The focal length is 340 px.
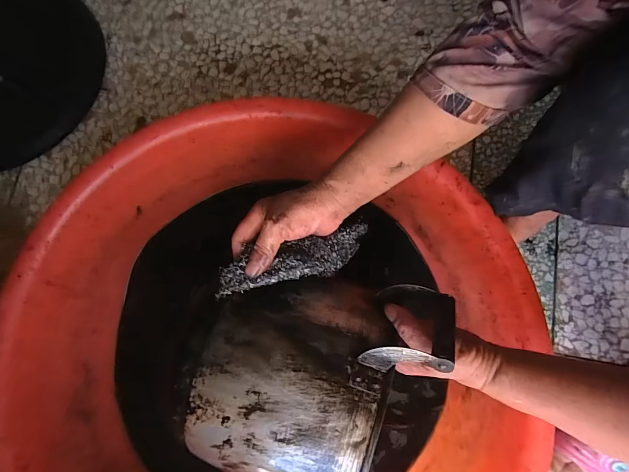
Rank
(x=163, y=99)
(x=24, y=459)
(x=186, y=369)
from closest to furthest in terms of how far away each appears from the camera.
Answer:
(x=186, y=369) < (x=24, y=459) < (x=163, y=99)

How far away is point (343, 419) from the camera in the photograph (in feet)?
0.958

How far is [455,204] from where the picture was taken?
416 mm

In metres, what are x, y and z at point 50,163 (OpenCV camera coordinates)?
(-0.512, -0.140, 0.649)

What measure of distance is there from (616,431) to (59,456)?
59.6 centimetres

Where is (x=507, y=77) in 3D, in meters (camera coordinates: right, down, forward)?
(0.159, -0.131, 0.277)

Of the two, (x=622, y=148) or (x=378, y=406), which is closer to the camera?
(x=622, y=148)

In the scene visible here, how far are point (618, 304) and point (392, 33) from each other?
2.123 ft

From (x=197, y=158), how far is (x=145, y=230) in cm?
14.7

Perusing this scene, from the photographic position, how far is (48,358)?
44.5 centimetres

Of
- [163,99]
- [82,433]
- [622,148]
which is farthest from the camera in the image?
[163,99]

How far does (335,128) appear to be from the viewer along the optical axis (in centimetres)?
44.6

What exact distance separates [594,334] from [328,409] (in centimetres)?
52.6

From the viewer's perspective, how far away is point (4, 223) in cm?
63.3

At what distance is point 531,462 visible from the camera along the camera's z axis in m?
0.357

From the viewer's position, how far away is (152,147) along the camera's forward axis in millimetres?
442

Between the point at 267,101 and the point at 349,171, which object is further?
the point at 267,101

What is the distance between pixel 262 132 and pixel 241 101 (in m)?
0.048

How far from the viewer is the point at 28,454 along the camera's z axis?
1.327 feet

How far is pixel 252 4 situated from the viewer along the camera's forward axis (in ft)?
2.286

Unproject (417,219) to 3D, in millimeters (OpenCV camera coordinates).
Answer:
(150, -24, 490)

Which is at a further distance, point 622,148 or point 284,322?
point 284,322
